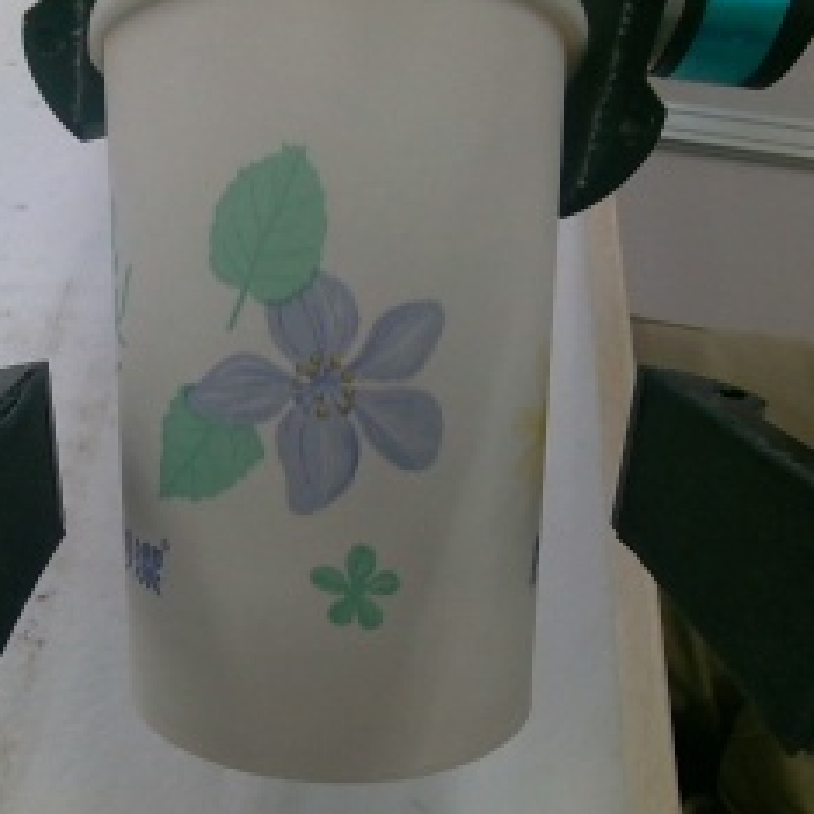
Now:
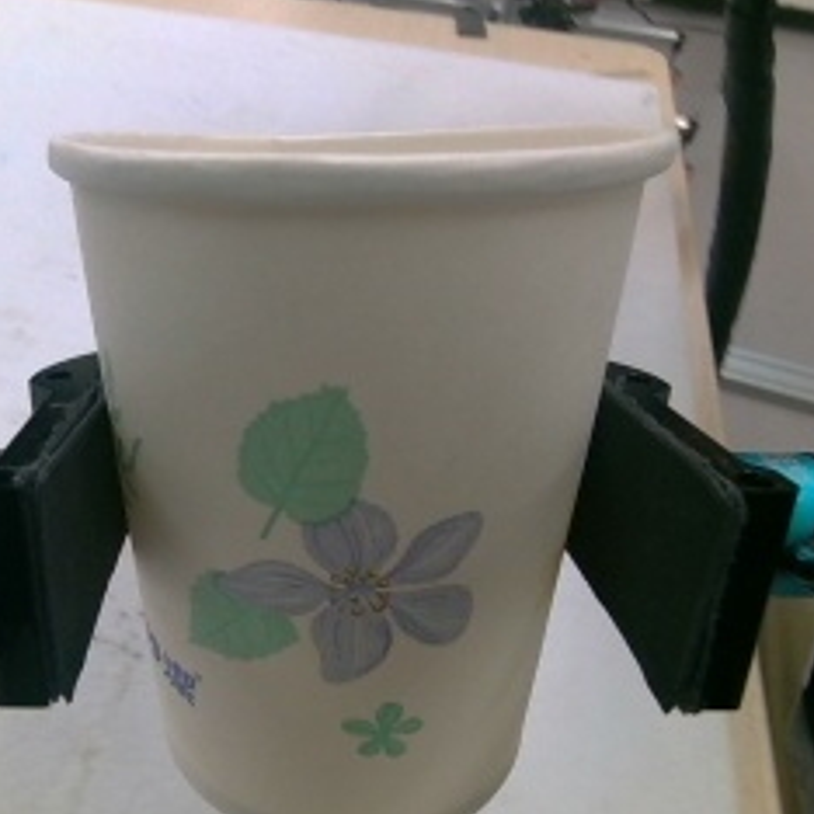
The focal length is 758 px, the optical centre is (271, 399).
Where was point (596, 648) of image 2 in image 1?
hidden
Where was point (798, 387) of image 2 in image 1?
[741, 138]
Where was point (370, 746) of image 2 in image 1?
moved
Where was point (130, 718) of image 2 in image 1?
[42, 707]
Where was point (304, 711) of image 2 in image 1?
moved
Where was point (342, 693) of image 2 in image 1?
moved
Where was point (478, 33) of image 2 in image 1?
out of view
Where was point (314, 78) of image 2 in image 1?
out of view
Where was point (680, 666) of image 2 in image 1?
on the gripper
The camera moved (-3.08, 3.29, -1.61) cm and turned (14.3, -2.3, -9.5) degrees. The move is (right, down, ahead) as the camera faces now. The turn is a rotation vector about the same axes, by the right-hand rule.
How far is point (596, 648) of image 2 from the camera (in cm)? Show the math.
Same point in image 1: hidden, so can't triangulate
Depth by eye ≈ 19.4 cm
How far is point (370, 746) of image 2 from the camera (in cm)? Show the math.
Same point in image 1: it moved, so can't triangulate
Depth by eye ≈ 7.7 cm
